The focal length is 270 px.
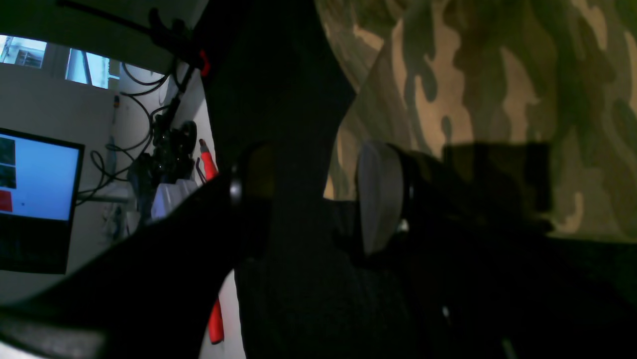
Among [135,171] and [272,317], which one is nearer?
[272,317]

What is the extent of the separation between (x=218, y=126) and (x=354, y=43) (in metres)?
0.295

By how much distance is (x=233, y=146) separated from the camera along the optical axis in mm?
405

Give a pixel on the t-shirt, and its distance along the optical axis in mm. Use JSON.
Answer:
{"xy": [497, 100], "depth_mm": 130}

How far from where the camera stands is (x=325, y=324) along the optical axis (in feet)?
0.790

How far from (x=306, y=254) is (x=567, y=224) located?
0.202 m

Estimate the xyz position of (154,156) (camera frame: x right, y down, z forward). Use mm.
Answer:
(-352, -53, 560)

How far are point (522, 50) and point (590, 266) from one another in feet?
0.340

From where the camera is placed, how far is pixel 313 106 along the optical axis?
0.270m

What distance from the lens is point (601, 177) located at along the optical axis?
11.0 cm

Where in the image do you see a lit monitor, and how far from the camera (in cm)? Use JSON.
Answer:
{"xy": [35, 199], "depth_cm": 72.3}

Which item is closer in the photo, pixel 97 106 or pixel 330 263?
pixel 330 263

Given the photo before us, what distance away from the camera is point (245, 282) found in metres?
0.360

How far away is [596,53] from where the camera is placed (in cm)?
11.3

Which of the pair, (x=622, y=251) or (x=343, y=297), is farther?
(x=343, y=297)

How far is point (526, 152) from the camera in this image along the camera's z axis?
126mm

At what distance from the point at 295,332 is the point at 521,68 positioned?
281 millimetres

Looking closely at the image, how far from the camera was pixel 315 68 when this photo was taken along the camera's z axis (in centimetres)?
27.3

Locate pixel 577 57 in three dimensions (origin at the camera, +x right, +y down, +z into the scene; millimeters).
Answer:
(111, -55, 117)
